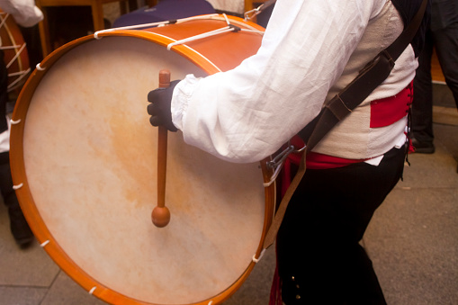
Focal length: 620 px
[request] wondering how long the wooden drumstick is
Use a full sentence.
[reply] The maximum extent of the wooden drumstick is roughly 1.2 feet.
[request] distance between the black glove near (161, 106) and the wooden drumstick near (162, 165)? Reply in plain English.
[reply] Straight-line distance, the black glove near (161, 106) to the wooden drumstick near (162, 165): 0.5 feet.
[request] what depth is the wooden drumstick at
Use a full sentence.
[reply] The estimated depth of the wooden drumstick from the camera is 4.5 feet.
